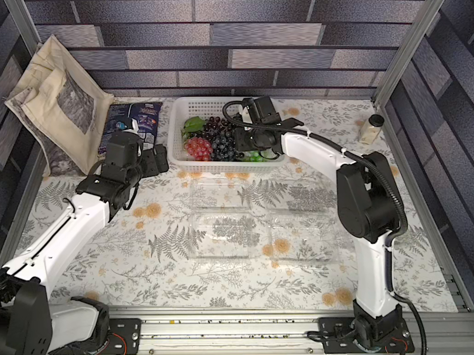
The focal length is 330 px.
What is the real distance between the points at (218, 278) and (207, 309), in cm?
7.3
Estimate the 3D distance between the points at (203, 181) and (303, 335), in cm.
46.4
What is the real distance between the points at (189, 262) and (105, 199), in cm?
38.2
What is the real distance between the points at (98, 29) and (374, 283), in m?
0.98
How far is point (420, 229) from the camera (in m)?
0.92
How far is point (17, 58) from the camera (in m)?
1.00
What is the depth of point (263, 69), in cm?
118.1
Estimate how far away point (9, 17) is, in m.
0.97
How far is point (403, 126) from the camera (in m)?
1.15
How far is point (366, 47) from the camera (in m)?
1.12
